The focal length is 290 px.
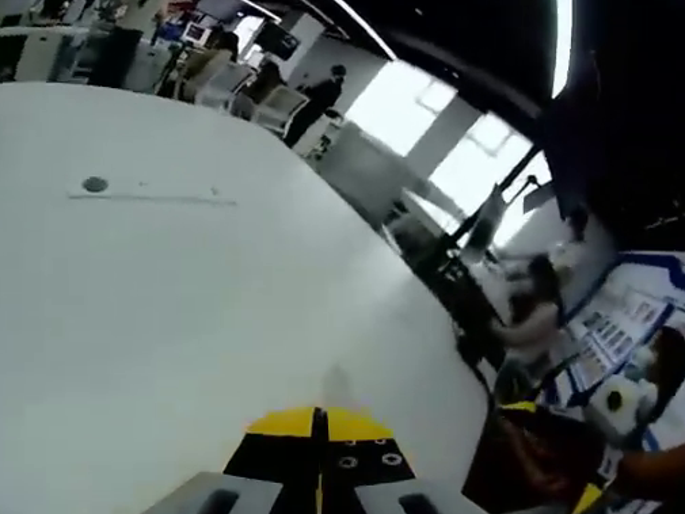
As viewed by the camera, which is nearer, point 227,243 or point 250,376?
point 250,376

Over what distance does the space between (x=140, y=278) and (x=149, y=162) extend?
261mm

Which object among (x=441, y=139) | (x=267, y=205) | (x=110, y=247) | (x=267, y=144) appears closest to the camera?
(x=110, y=247)

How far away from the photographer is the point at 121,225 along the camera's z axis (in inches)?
10.16

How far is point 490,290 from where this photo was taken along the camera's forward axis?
0.753 m

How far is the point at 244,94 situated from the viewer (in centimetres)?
253.4

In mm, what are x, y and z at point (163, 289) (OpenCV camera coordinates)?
(-178, 31, 245)

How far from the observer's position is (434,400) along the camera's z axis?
0.385 metres

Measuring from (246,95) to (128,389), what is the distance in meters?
3.076

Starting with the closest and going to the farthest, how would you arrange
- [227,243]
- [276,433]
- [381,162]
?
[276,433] → [227,243] → [381,162]

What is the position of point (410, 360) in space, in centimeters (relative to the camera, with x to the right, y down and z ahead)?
(11.1, 16.4, 43.2)

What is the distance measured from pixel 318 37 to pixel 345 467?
22.204 feet

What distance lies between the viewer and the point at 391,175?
1474mm

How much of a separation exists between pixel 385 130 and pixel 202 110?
4.395m

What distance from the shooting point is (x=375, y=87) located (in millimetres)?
4627

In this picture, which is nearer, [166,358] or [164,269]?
[166,358]

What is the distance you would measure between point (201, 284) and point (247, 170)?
1.248 feet

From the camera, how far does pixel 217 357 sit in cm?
23.4

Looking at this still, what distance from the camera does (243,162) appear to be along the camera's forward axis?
0.612 metres

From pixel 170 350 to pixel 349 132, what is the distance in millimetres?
1473

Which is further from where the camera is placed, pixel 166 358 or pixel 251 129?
pixel 251 129

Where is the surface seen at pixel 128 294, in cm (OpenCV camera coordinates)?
(-19.9, 3.3, 21.1)

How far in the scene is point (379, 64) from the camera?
4.532 m
